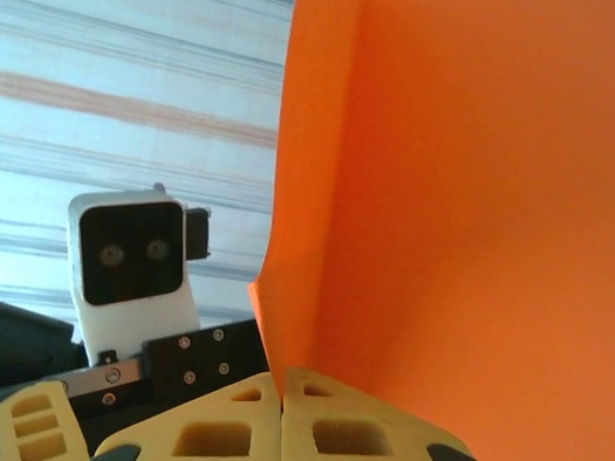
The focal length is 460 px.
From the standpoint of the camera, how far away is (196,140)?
69.5 centimetres

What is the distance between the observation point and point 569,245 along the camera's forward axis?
6.42 inches

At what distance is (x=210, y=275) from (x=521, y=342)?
608mm

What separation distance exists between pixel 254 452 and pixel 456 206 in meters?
0.132

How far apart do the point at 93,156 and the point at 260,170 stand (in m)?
0.250

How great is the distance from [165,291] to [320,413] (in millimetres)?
133

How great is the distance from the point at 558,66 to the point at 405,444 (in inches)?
5.76

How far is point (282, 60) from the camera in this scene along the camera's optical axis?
717 millimetres

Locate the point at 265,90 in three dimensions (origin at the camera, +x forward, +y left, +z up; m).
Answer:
(0.715, 0.066, 0.219)

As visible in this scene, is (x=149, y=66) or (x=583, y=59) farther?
(x=149, y=66)

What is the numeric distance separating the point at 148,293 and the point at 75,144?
0.552m

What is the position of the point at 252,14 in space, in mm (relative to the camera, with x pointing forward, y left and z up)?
(695, 84, 331)

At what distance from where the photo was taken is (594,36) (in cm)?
15.5

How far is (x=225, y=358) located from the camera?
19.8cm

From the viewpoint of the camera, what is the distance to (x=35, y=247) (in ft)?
2.122

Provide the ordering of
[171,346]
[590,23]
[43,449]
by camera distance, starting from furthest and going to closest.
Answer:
[171,346]
[590,23]
[43,449]

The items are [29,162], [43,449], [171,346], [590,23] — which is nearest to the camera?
[43,449]

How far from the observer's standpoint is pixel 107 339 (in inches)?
7.08

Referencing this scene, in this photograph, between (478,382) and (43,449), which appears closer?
(43,449)

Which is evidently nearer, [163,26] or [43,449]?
[43,449]

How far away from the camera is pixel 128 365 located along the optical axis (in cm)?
17.9

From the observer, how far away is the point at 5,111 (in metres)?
0.612

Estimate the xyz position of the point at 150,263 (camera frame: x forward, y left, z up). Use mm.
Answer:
(184, 64, -14)
